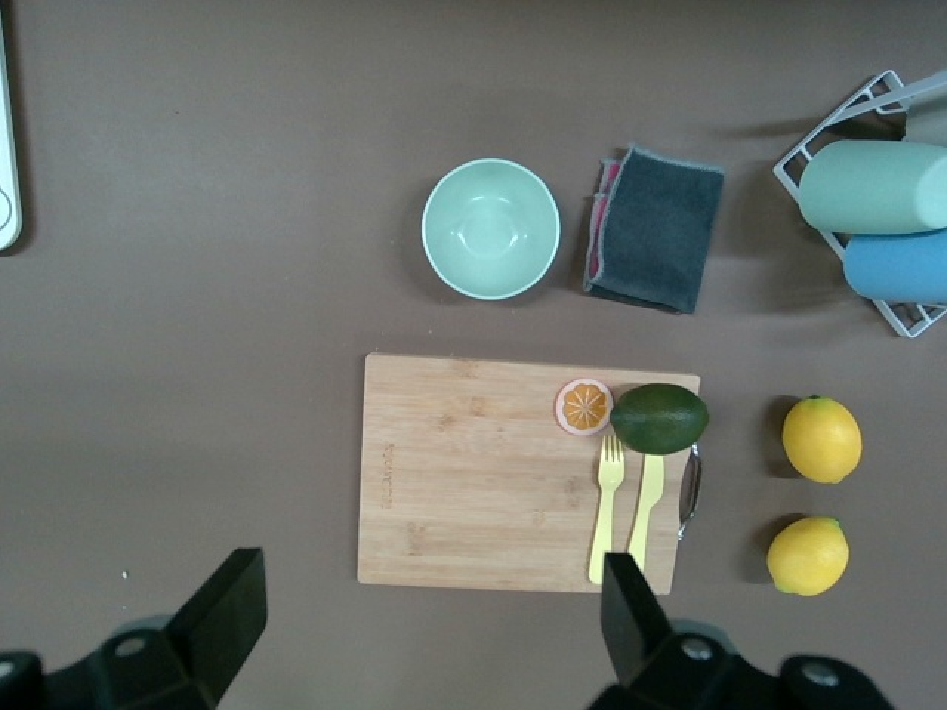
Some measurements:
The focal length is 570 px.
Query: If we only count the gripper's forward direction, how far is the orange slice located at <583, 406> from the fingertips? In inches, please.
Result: 15.6
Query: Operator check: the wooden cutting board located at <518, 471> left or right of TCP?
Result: right
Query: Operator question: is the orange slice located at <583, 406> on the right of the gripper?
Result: yep
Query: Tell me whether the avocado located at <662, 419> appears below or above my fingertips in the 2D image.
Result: above
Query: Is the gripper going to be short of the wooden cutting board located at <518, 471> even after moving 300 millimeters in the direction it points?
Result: yep
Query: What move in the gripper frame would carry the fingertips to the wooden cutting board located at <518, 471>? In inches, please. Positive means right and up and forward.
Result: 2.2, -4.0, 15.8
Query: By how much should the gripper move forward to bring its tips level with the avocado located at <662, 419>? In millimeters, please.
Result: 341
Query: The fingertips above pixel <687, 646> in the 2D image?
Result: yep
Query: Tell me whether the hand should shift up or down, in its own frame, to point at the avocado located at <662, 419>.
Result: down
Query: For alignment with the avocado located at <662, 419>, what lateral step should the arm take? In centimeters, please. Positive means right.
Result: 17.8
